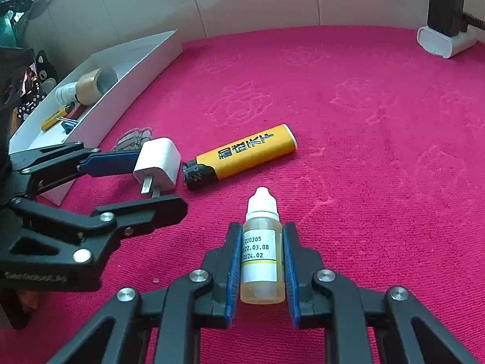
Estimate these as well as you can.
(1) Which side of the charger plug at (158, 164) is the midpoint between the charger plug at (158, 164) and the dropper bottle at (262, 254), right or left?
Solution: right
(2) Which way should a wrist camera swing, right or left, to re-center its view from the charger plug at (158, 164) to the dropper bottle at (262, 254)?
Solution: right
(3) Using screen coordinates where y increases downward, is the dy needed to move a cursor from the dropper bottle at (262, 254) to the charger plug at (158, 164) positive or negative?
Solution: negative
